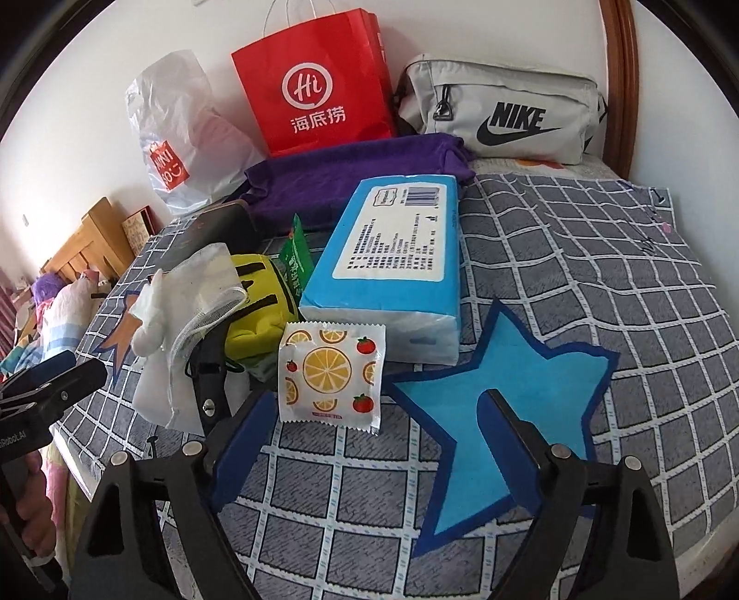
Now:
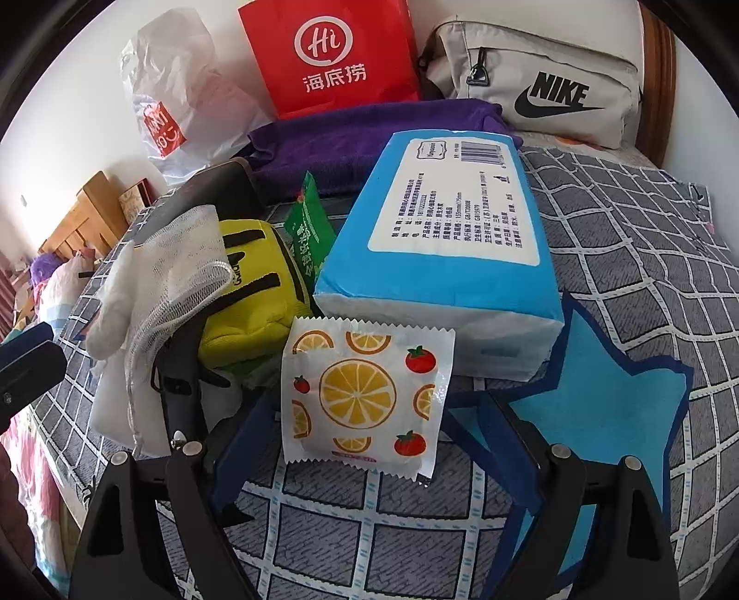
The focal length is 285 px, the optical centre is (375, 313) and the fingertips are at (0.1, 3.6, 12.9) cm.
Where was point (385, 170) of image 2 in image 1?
[350, 216]
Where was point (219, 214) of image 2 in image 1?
[230, 250]
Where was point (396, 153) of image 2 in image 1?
[360, 201]
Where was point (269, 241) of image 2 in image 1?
[268, 270]
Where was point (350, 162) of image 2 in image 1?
[329, 204]
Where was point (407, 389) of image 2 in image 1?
[358, 365]
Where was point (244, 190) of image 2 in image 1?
[247, 230]
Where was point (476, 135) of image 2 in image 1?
[423, 178]
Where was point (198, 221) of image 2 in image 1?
[215, 255]
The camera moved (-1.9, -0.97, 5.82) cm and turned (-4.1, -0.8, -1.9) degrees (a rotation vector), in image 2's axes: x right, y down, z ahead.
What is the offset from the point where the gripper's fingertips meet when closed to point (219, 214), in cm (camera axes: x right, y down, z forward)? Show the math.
Match in image 1: (230, 250)
Lens distortion: too large to triangulate
Depth by eye ≈ 19.7 cm
Right of the camera ≈ -12.8 cm
Down from the camera ≈ -8.1 cm
From the fingertips = (right, down, depth) - fingertips = (-12.8, -8.1, 19.7) - (0.1, 3.6, 12.9) = (-12.9, -11.7, 6.8) cm
Is that point where the fingertips would close? no
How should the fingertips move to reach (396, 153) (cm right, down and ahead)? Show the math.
Match in image 1: (360, 201)
Lens distortion: too large to triangulate
Depth by eye ≈ 15.1 cm
Right of the camera ≈ 1.3 cm
Down from the camera ≈ -9.6 cm
From the fingertips = (right, down, depth) - fingertips = (1.3, -9.6, 15.1) - (0.1, 3.6, 12.9) = (1.2, -13.2, 2.2) cm
Is that point where the fingertips would close? no
